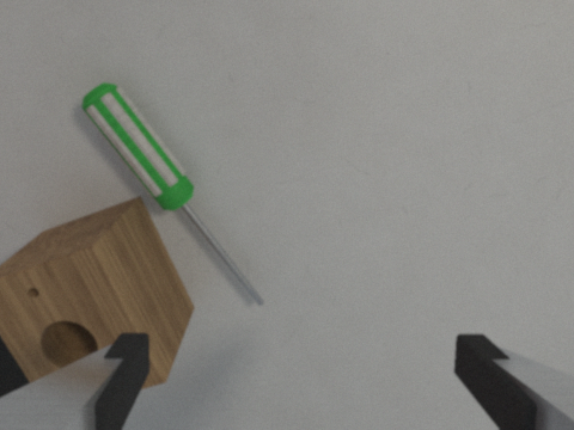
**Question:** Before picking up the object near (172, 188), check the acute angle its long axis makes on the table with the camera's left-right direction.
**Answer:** 56 deg

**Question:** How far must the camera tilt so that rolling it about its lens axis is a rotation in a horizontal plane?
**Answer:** 20 deg

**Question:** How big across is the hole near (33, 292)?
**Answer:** 4 mm

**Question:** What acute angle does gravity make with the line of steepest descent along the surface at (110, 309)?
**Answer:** 90 deg

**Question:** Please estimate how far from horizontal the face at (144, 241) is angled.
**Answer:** 90 deg

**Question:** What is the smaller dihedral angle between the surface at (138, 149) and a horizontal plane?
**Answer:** 8 deg

